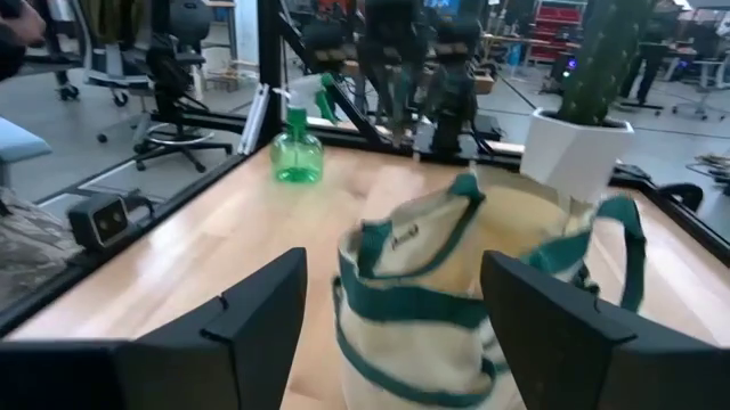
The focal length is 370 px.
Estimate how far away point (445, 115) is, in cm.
70.2
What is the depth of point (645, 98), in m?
4.768
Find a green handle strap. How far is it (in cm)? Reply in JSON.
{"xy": [464, 187], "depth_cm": 27.8}
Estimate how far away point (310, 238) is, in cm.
45.4
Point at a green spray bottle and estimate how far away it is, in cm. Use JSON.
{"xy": [298, 152], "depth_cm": 58.0}
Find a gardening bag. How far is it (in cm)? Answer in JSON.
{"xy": [424, 362], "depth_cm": 17.2}
